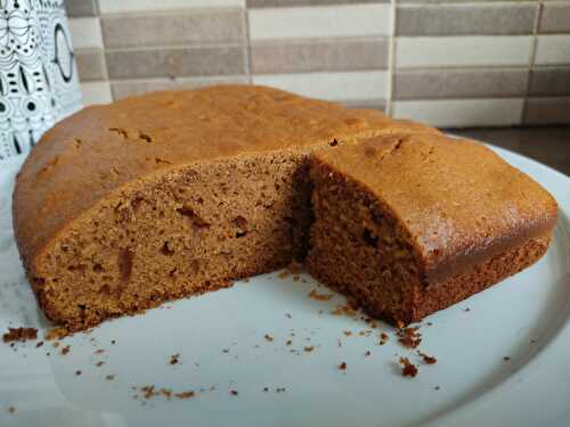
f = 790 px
Looking from the camera, how much further away is the white tile @ x=319, y=22 than the cake @ x=171, y=195?
Around 140 mm, I think.
Tell me if the surface at x=81, y=62 is nearer to the camera than 250 mm.
No
Given the surface at x=417, y=178 and the beige tile @ x=173, y=29, return the one farther from the camera.
Looks like the beige tile @ x=173, y=29.
From where this photo was taken, how far away is the surface at x=320, y=268?
Around 414 mm.
Work out how far the surface at x=110, y=31 is from the camera's viewpoint.
That's 528 mm.
